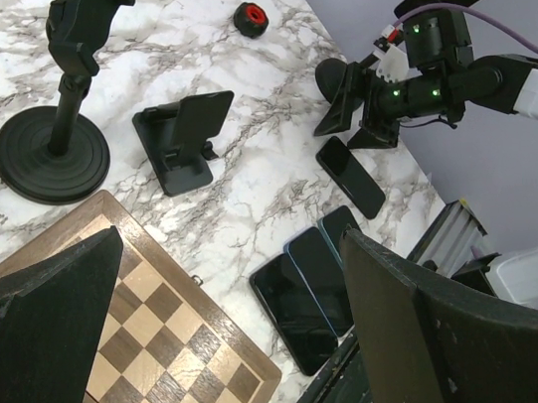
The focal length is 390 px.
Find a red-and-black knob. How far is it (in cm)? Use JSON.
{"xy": [251, 21], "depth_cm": 63.3}
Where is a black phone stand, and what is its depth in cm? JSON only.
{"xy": [174, 130], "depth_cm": 41.5}
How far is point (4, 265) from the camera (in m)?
0.339
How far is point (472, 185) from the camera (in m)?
0.788
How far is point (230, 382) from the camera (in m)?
0.405
